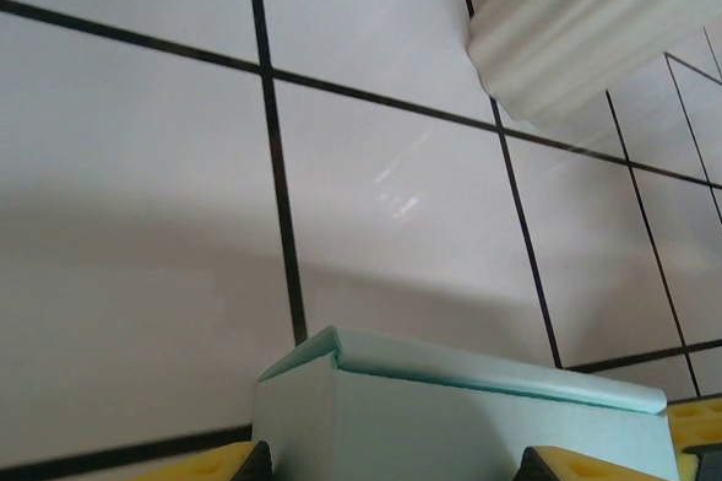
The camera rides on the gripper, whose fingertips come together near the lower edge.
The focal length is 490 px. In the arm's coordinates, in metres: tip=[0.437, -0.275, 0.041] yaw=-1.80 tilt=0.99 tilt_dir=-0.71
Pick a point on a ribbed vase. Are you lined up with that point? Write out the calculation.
Ribbed vase: at (589, 48)
Going straight down, the gripper lands at: (397, 467)
Offset right in the image ~ 0.072 m
Offset up in the image ~ 0.139 m
Image right, in the arm's axes = (cos(yaw), sin(yaw)) = (cos(-1.80), sin(-1.80)) = (-0.227, -0.974)
Image up, in the arm's axes = (-sin(yaw), cos(yaw)) = (0.974, -0.227)
Move = offset right * image right + offset up * image up = 0.072 * (-0.227, -0.974) + 0.139 * (0.974, -0.227) = (0.119, -0.102) m
New position = tip + move = (0.437, -0.275) + (0.119, -0.102) = (0.556, -0.377) m
Length of the move = sqrt(0.119**2 + (-0.102)**2) = 0.157 m
Lined up (within 0.02 m)? 0.157 >= 0.02, so no
